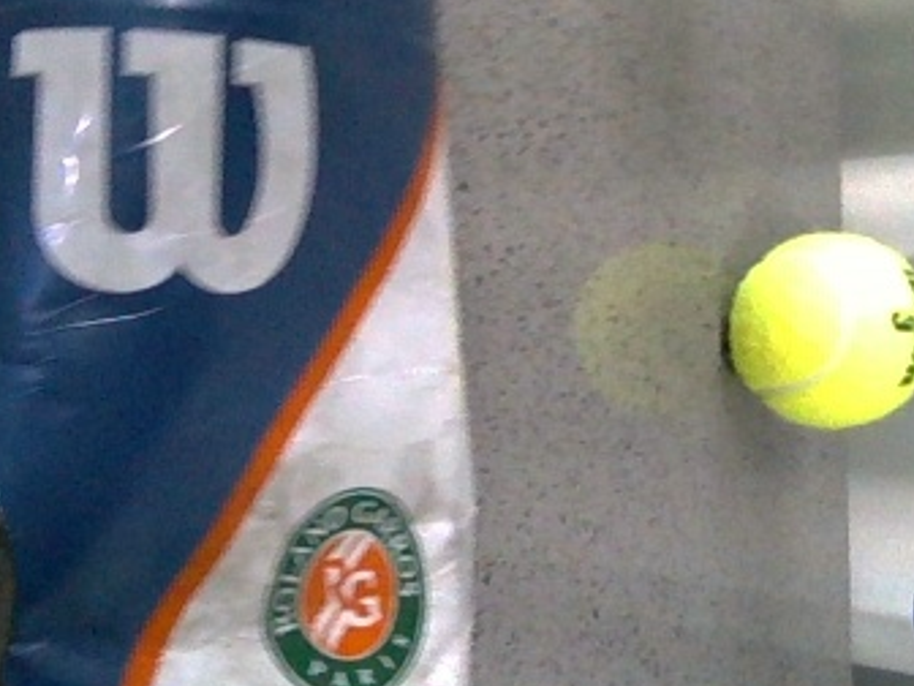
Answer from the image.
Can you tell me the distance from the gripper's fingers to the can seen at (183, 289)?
1.7 in.
